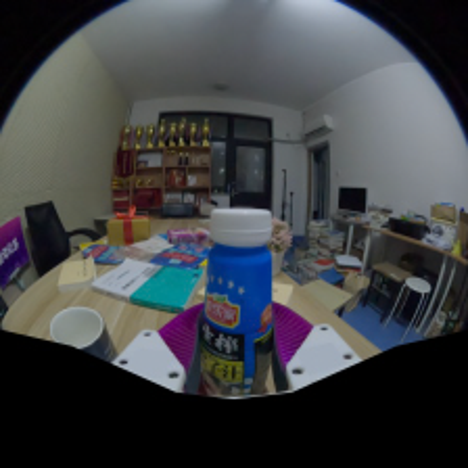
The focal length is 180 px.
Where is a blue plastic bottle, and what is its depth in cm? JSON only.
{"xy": [239, 293], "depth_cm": 10.0}
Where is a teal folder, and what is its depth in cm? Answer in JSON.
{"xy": [168, 285], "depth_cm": 40.5}
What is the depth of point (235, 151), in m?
3.380
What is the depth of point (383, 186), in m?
1.673
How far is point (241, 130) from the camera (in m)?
3.317
